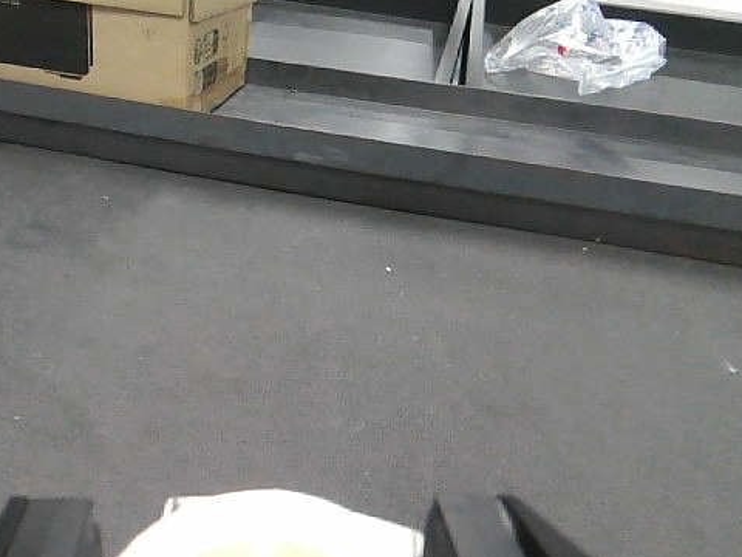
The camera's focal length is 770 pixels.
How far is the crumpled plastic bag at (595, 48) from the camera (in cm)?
138.4
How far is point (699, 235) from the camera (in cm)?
79.5
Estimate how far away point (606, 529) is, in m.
0.534
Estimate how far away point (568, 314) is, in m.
0.723
